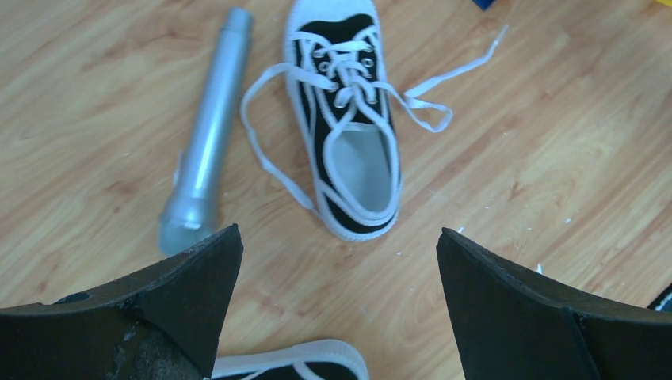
Operator: Which is the far one, point (357,109) or point (67,82)?
Robot: Point (67,82)
Operator: Which is the far one, point (631,245) or point (526,314)?
Robot: Point (631,245)
Operator: Which is the far one, point (235,254) or point (176,234)?
Robot: Point (176,234)
